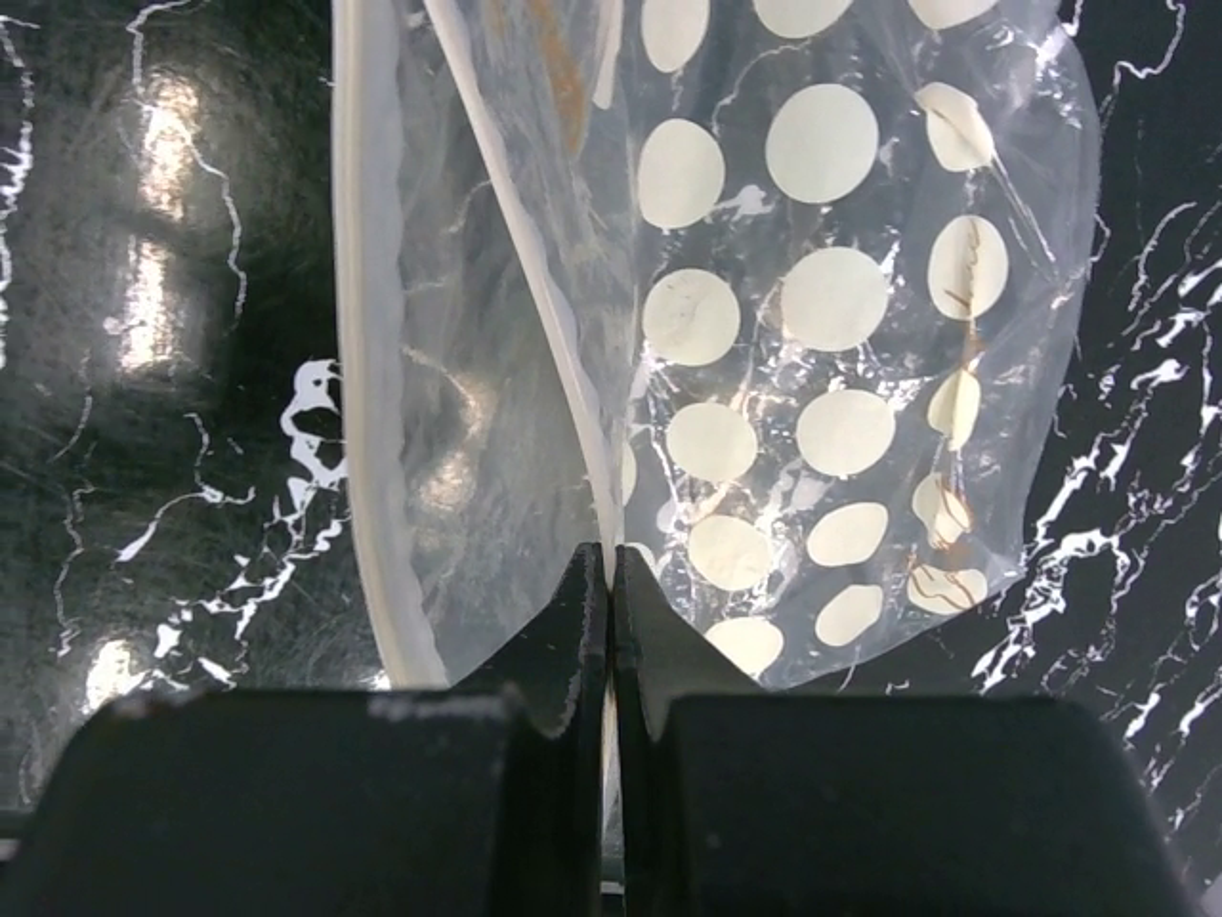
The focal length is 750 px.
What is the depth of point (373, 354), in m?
0.23
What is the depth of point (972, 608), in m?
0.32
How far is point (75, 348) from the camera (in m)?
0.21
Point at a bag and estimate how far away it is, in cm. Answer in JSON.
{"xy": [749, 325], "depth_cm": 24.1}
